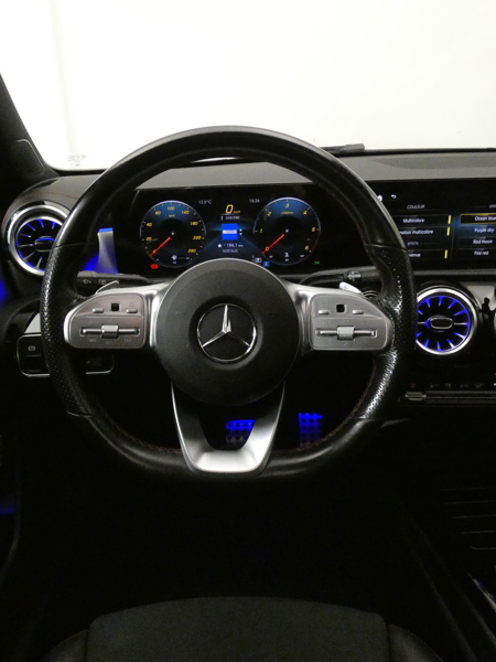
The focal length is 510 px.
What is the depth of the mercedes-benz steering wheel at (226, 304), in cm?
52.6
